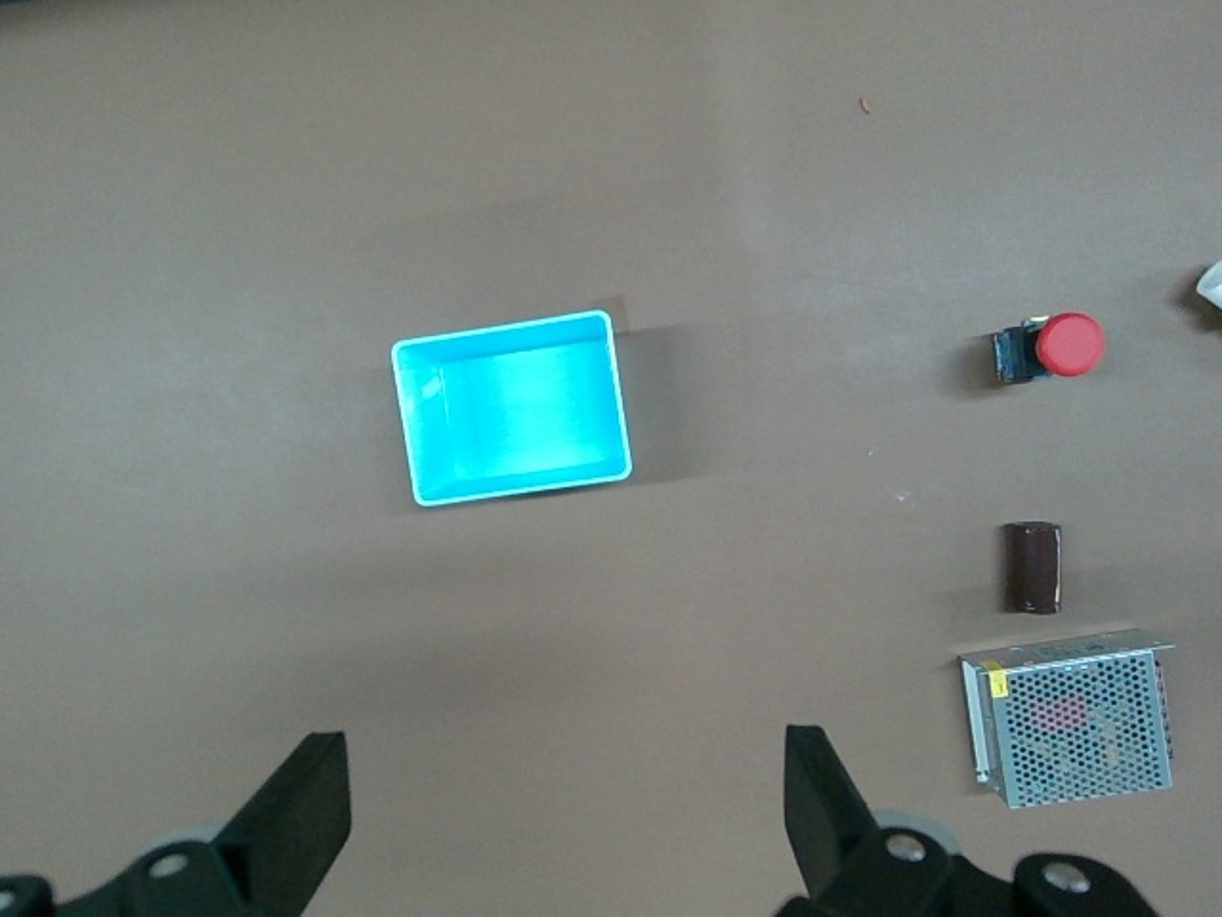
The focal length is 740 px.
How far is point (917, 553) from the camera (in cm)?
53.2
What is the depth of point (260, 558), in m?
0.56
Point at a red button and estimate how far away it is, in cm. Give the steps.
Location: (1072, 344)
Opposite edges: (1037, 344), (1104, 344)
Size in the image = 1104 - 1037 = 67 px
Actual size: about 3.9 cm
Depth = focal length * actual size / size in the image = 740 * 3.9 / 67 = 43.1 cm
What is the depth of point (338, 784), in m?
0.15
